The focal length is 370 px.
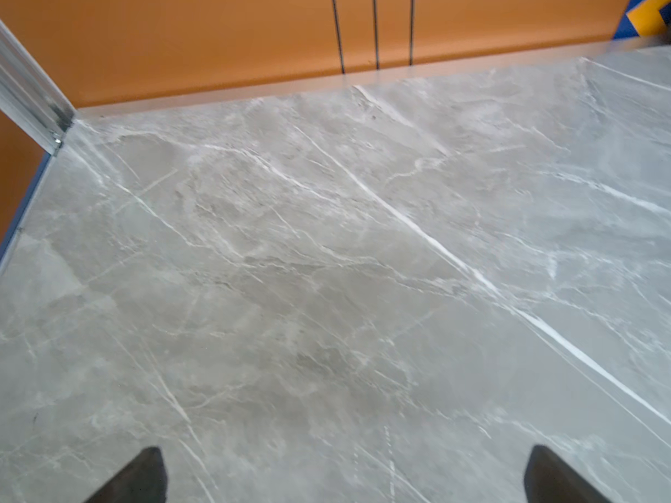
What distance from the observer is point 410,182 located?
0.986ft

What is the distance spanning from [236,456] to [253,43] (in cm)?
35.3

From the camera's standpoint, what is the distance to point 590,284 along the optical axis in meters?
0.238

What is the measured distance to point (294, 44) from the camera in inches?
15.13

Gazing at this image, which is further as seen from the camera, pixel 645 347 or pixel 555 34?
pixel 555 34

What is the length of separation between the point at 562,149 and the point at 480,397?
0.200 meters

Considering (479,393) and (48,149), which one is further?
(48,149)

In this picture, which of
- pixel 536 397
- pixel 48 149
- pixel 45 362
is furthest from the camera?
pixel 48 149

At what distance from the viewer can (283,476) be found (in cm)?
21.5

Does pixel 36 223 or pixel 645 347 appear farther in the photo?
pixel 36 223

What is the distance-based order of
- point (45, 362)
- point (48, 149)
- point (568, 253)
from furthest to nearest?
point (48, 149)
point (45, 362)
point (568, 253)

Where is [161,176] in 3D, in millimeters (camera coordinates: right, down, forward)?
(-160, -64, 348)

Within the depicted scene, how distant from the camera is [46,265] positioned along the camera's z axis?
1.044 feet

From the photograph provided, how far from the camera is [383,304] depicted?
25.5cm

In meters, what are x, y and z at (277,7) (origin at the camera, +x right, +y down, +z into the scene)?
(-0.054, -0.215, 0.355)

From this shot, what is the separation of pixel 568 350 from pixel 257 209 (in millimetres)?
244

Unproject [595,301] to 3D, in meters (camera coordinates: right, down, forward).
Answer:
(0.168, 0.030, 0.232)

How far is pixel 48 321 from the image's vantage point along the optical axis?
29.2 centimetres

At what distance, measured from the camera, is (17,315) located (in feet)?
0.983

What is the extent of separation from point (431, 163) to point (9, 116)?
0.443 m

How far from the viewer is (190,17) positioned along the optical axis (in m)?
0.364

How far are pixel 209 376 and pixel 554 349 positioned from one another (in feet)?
0.729

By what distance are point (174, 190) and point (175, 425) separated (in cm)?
18.8
